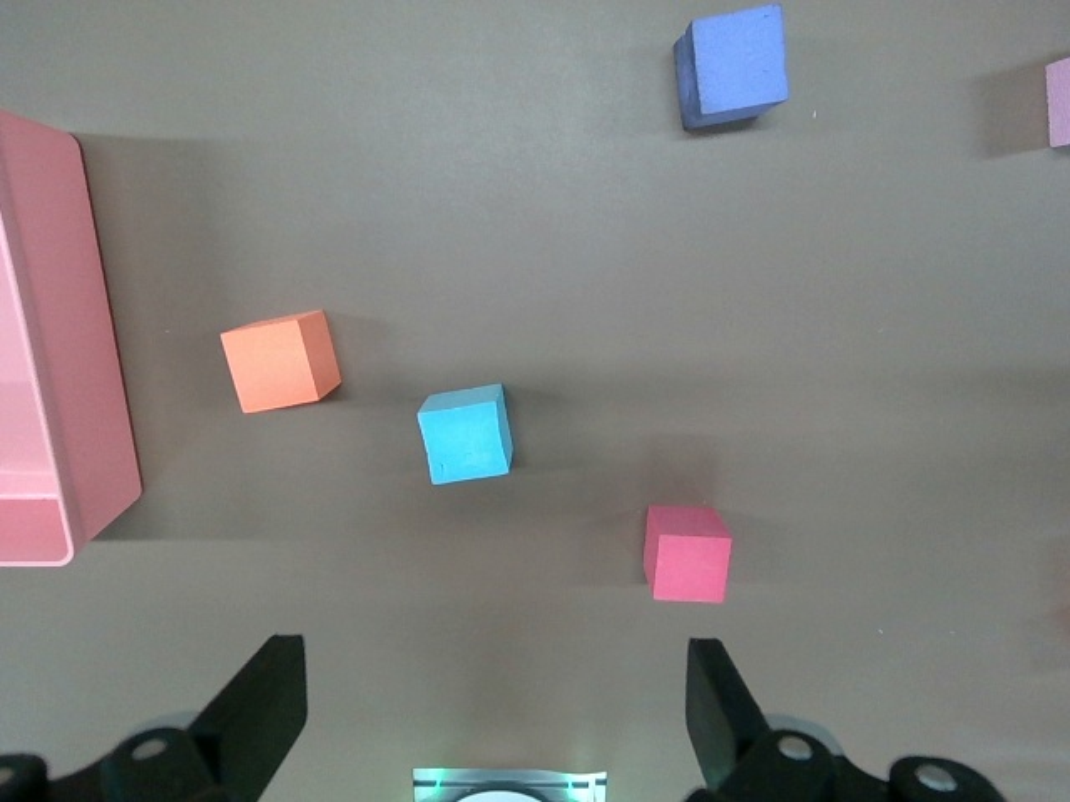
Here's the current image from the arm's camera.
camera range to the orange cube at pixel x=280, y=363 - 47.5 centimetres.
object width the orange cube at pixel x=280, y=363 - 8.0 centimetres.
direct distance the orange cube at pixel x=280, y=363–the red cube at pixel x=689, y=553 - 34.7 centimetres.
